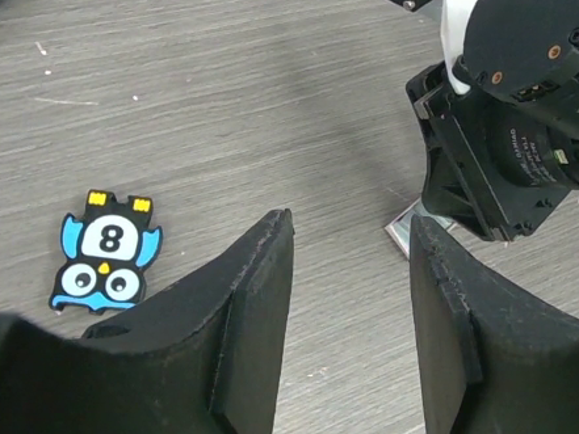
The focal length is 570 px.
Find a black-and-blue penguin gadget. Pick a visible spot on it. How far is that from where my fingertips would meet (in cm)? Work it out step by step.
Where the fingertips would meet: pixel (348, 222), depth ≈ 14.9 cm
Black-and-blue penguin gadget: pixel (109, 239), depth ≈ 32.2 cm
Forward = object depth − fingertip depth = 32.2 − 14.9 = 17.3 cm
Right of the fingertips ≈ -13.9 cm
Down from the fingertips ≈ 3.0 cm
Straight-line distance = √(forward² + right² + down²) = √(17.3² + (-13.9)² + 3.0²) = 22.4 cm
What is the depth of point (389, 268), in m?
0.38
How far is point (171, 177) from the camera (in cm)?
36.0
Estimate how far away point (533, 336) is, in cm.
6.8
